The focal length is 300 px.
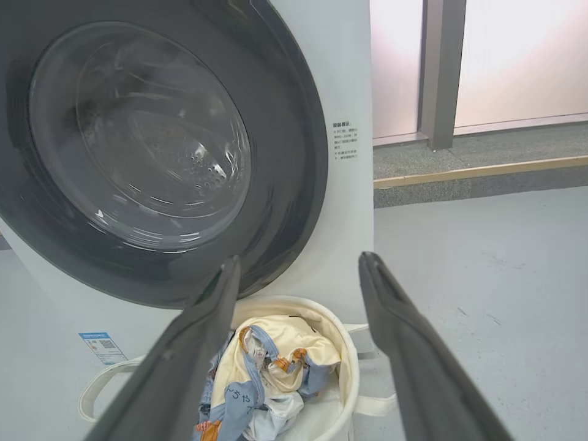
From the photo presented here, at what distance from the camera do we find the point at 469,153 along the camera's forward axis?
1154 mm

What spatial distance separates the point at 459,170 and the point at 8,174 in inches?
46.10

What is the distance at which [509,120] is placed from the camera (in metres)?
1.269

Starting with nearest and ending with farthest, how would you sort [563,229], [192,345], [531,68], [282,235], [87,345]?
1. [192,345]
2. [282,235]
3. [87,345]
4. [563,229]
5. [531,68]

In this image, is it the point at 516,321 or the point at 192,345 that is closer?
the point at 192,345

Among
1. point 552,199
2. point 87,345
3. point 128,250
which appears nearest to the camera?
point 128,250

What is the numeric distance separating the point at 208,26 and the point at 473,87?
126.7cm

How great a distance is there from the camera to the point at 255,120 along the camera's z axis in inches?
13.92

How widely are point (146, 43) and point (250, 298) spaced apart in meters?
0.390

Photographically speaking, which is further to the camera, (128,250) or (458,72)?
(458,72)

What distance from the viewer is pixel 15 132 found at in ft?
1.300

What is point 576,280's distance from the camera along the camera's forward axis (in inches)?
27.34

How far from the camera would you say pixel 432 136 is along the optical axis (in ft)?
3.994

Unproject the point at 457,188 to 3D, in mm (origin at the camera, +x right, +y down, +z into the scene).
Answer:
(591, -116, 1081)

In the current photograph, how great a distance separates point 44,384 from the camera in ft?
2.237

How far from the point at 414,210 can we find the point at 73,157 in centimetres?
100.5

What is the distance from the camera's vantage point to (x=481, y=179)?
3.471ft

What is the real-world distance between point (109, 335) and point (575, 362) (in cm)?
88.9

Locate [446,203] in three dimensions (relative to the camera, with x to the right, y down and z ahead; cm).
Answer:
(55.7, -6.3, 109.5)

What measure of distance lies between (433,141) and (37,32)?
4.079 ft

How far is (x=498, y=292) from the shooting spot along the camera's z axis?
0.707 meters

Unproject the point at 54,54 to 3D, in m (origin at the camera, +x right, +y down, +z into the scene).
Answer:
(-0.288, -0.200, 0.355)

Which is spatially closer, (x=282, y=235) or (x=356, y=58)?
(x=356, y=58)
